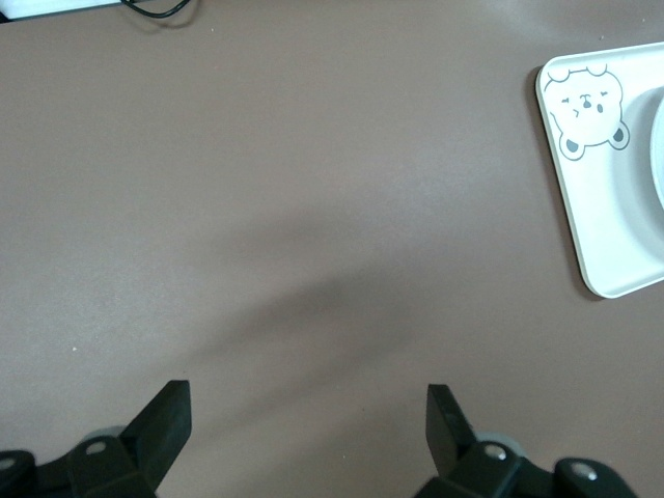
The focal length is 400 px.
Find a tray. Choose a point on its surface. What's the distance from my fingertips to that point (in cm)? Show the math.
Where the fingertips would meet: at (309, 405), depth ≈ 16.4 cm
Tray: at (600, 98), depth ≈ 45.0 cm
Ahead = object depth − fingertip depth = 45.0 − 16.4 = 28.6 cm
Right of the fingertips ≈ 31.0 cm
Down from the fingertips ≈ -23.8 cm
Straight-line distance = √(ahead² + right² + down²) = √(28.6² + 31.0² + (-23.8)²) = 48.4 cm
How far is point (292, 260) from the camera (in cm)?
34.9
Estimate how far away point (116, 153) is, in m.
0.316
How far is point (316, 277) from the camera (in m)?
0.354
